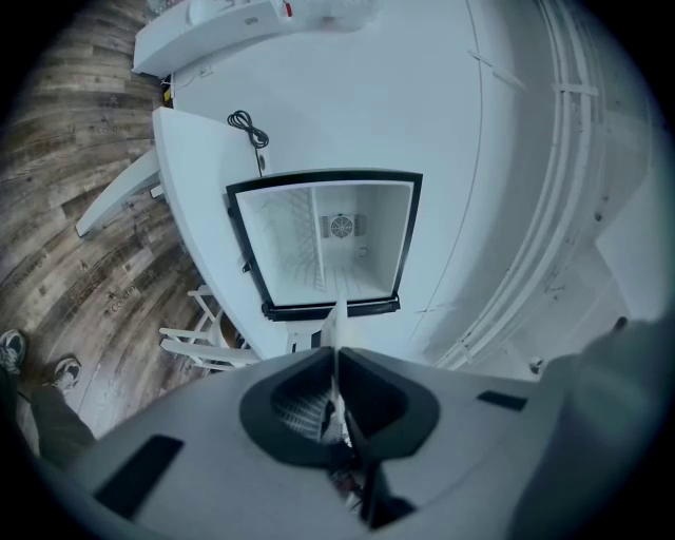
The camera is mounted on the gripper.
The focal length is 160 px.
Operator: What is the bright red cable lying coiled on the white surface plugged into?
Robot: The coiled cable is black, not red, and no plugged-in end is plain to see.
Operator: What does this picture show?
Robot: A fisheye view from above a gripper shows an open box with a dark rim and a pale interior on a white surface, with a wood-look floor off to the left.
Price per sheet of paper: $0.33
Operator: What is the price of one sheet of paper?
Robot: $0.33 per sheet
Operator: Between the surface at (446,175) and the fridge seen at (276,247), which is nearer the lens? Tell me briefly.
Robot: The fridge seen at (276,247).
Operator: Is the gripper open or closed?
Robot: The gripper looks closed, with its two fingers meeting in the middle.
